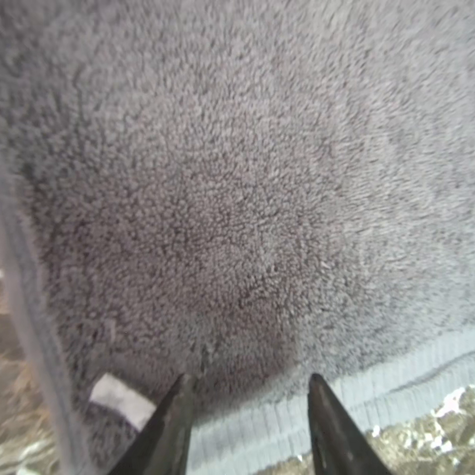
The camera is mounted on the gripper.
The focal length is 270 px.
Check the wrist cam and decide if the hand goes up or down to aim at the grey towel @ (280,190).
up
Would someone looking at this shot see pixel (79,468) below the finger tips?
yes
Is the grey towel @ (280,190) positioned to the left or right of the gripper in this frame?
right
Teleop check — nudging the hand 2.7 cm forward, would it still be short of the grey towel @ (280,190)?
yes
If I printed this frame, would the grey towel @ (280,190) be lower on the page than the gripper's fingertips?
no
